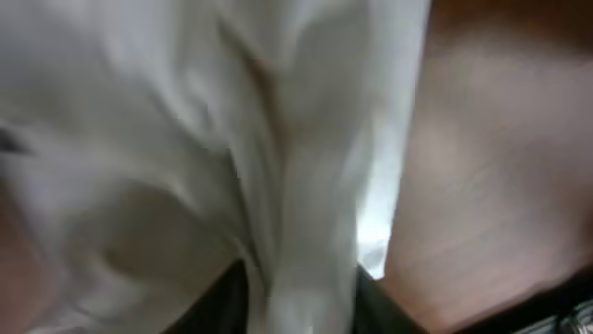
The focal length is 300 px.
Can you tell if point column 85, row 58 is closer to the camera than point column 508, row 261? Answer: Yep
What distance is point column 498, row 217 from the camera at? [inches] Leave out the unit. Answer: 9.7
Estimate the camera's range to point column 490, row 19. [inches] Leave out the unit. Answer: 6.4
